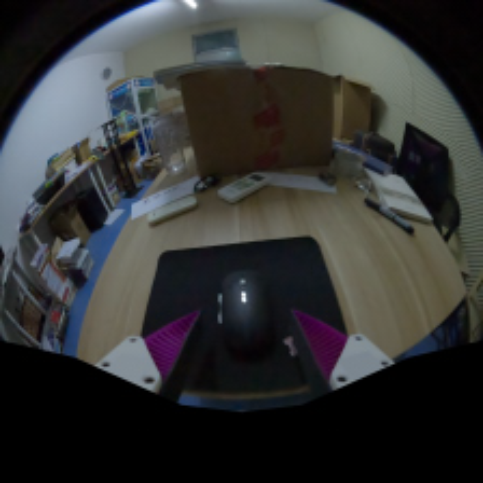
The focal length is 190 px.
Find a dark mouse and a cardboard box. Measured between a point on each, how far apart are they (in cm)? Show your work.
Dark mouse: at (249, 333), depth: about 16.3 cm
Cardboard box: at (240, 119), depth: about 39.4 cm
Gap in the image plane: about 38.4 cm
Depth gap = 39.4 - 16.3 = 23.1 cm
Straight-line distance = sqrt(gap in the image plane^2 + depth gap^2) = sqrt(38.4^2 + 23.1^2) = 44.8 cm
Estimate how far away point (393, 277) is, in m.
0.221
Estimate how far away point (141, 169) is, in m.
2.449
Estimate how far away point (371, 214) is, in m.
0.333
